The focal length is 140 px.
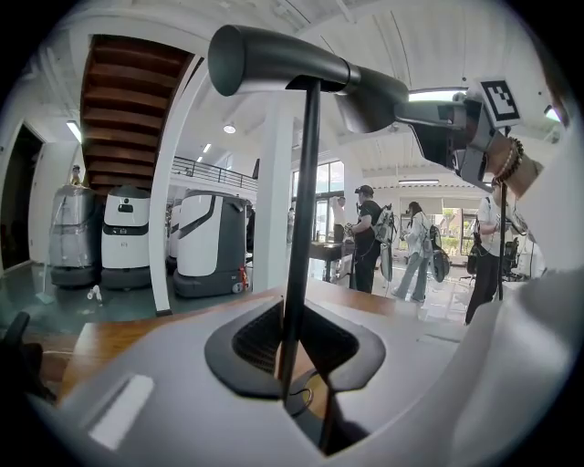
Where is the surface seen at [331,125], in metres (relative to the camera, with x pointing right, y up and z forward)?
(0.709, 1.916, 2.067)

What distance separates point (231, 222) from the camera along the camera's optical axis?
1.310 m

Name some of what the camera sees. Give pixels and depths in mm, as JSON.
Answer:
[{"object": "stem", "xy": [300, 228], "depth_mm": 83}]

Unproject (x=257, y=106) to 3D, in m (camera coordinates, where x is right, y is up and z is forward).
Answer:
(-1.248, 4.575, 3.906)

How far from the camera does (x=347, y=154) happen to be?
2.771 meters

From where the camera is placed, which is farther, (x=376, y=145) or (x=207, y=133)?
(x=207, y=133)

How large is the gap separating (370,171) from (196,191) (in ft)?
14.259

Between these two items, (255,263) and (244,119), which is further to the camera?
(244,119)

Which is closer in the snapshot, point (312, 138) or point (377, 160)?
point (312, 138)

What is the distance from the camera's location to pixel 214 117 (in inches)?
171.75

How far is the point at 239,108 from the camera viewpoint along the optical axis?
4.093 meters

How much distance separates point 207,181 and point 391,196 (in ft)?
25.774

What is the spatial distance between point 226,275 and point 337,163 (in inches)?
271.78

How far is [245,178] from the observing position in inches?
268.90

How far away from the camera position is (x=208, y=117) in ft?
13.739

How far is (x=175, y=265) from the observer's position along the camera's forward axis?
1.539 meters

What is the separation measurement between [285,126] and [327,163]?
622.7 centimetres

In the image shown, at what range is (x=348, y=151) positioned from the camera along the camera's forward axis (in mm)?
2744
